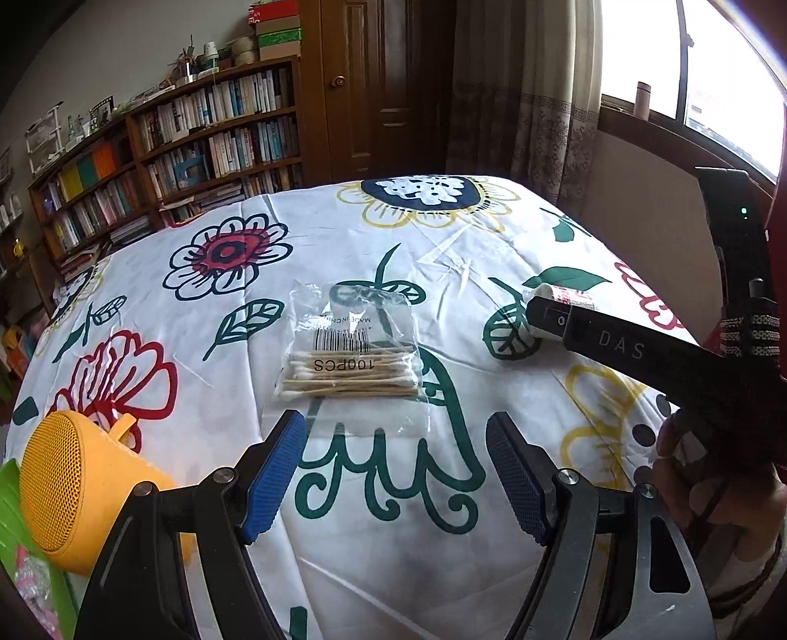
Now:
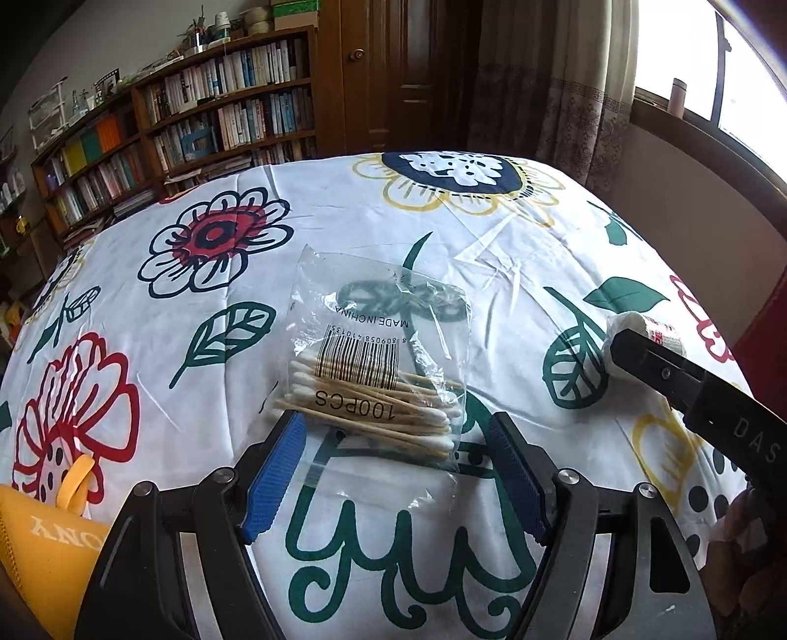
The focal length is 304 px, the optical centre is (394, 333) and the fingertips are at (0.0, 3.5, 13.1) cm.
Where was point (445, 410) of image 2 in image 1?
[409, 364]
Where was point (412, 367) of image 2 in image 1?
[383, 334]
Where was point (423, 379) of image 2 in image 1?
[391, 342]
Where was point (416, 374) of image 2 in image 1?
[386, 339]
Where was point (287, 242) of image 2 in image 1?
[289, 256]
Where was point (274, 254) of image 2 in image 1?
[279, 265]
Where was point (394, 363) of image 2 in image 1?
[370, 335]
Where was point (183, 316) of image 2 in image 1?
[210, 311]
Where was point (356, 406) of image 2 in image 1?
[345, 365]
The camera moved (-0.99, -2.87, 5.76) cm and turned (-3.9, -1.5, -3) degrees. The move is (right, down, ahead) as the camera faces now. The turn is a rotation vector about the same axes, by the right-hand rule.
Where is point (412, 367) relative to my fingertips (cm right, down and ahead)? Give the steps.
Match in image 1: (383, 334)
Lens distortion: small
Corrected for the turn = (383, 334) rotated by (3.9, 1.5, 3) degrees = (391, 313)
Disparity in y = 313 - 367 = -54 px
Pixels from centre = 313 - 333 = -20 px
Depth = (focal length * move down - pixels from centre * move ahead) / disparity = (304 * (-2.87) - (-20) * 5.76) / (-54) = (-872.48 - (-115.2)) / (-54) = -757.28 / (-54) = 14.0 cm
Right of the camera = (x - centre x) * depth / focal length = (412 - 394) * 14.0 / 304 = 0.8 cm
Down from the camera = (y - centre y) * depth / focal length = (367 - 333) * 14.0 / 304 = 1.6 cm
Offset = (right, down, depth) - fingertips = (0.8, 1.6, 14.0) - (0.0, 3.5, 13.1) = (0.8, -1.9, 0.9) cm
Between the fingers? maybe
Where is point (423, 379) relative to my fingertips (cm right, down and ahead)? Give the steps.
Match in image 1: (391, 342)
Lens distortion: small
Corrected for the turn = (391, 342) rotated by (3.9, 1.5, 3) degrees = (399, 321)
Disparity in y = 321 - 379 = -58 px
Pixels from centre = 321 - 333 = -12 px
Depth = (focal length * move down - pixels from centre * move ahead) / disparity = (304 * (-2.87) - (-12) * 5.76) / (-58) = (-872.48 - (-69.12)) / (-58) = -803.36 / (-58) = 13.9 cm
Right of the camera = (x - centre x) * depth / focal length = (423 - 394) * 13.9 / 304 = 1.3 cm
Down from the camera = (y - centre y) * depth / focal length = (379 - 333) * 13.9 / 304 = 2.1 cm
Offset = (right, down, depth) - fingertips = (1.3, 2.1, 13.9) - (0.0, 3.5, 13.1) = (1.3, -1.4, 0.8) cm
Between the fingers? maybe
